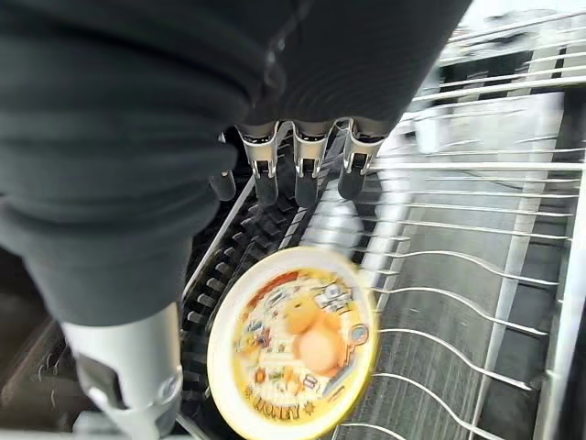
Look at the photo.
the spot at pixel column 298, row 390 camera range: 10.4 inches
the spot at pixel column 425, row 45 → the spot at pixel column 168, row 40 length: 2.0 inches
the spot at pixel column 99, row 338 camera depth: 2.8 inches
foreground pick, the spot at pixel column 51, row 46 vs the spot at pixel column 425, row 45: the spot at pixel column 51, row 46
the spot at pixel column 131, row 173 depth estimate: 1.9 inches
the spot at pixel column 305, row 184 range from camera: 7.3 inches
spatial distance the spot at pixel column 51, row 46 to the spot at pixel column 298, row 390: 11.2 inches
